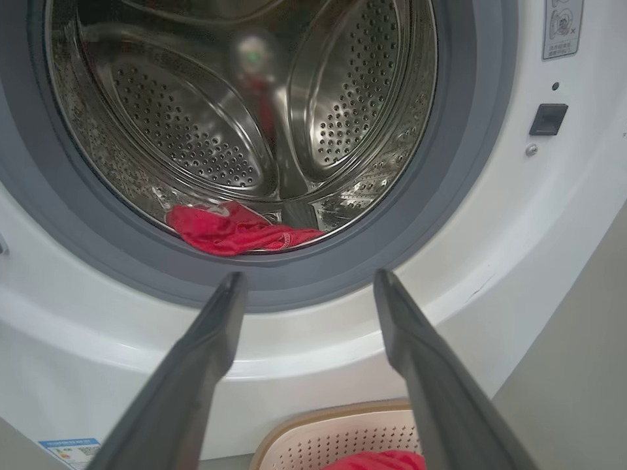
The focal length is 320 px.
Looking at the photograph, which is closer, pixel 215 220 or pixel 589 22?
pixel 589 22

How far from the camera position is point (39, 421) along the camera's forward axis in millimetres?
323

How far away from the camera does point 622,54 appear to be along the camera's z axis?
0.661 ft

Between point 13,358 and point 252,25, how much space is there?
18.60 inches

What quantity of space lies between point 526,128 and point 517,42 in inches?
2.42

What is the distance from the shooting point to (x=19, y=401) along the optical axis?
298 millimetres

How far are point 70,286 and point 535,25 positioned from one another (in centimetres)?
38.2

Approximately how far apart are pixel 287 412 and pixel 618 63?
0.45m

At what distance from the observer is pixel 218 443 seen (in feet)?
1.35

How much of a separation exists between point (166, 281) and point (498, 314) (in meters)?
0.33

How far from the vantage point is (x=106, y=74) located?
0.50 meters

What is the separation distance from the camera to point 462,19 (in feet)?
0.66

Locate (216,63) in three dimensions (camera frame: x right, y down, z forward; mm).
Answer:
(-145, -256, 481)

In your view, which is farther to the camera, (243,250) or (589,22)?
(243,250)

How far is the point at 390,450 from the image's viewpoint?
0.43m

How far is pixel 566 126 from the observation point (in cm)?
23.7

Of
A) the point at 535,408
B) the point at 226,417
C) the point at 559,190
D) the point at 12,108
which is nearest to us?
the point at 12,108

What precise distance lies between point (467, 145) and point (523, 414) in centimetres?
52.9

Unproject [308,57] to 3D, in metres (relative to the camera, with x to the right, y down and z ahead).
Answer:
(-0.007, -0.264, 0.482)

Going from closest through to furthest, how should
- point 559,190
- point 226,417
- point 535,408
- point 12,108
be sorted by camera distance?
1. point 12,108
2. point 559,190
3. point 226,417
4. point 535,408

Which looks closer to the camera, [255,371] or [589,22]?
[589,22]

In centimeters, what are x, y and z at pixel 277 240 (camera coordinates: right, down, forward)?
(-3.9, 0.7, 35.1)

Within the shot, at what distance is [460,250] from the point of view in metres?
0.29
